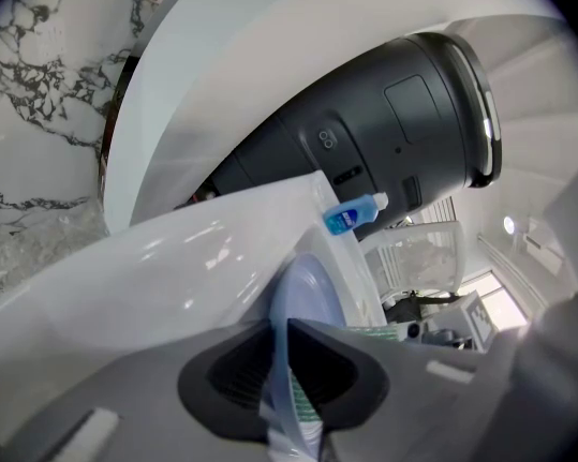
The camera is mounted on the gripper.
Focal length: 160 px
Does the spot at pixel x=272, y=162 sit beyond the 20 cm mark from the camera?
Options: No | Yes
Yes
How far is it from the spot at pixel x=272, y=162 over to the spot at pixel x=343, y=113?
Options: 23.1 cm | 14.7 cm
23.1 cm
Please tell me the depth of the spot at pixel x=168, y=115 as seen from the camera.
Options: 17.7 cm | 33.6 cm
17.7 cm
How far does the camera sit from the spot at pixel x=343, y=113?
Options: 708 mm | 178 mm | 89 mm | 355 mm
355 mm
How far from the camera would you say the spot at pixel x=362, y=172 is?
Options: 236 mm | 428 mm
428 mm
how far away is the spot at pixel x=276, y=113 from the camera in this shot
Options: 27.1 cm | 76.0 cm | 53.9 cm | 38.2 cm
38.2 cm
